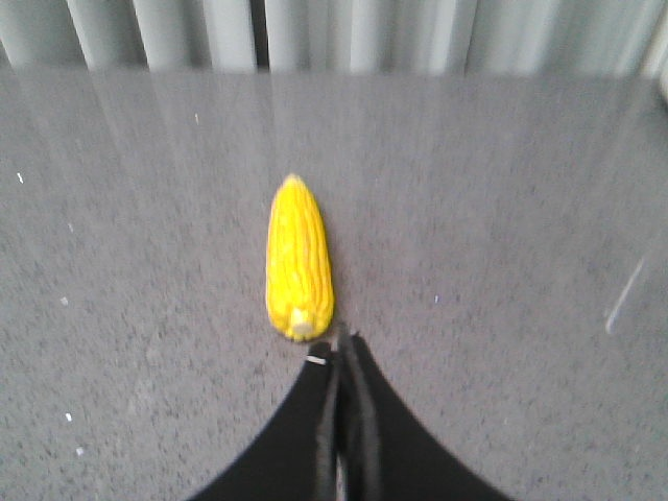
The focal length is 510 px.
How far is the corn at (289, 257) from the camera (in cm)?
39.5
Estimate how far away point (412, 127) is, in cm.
60.8
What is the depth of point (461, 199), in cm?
51.1
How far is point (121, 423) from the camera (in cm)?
33.9
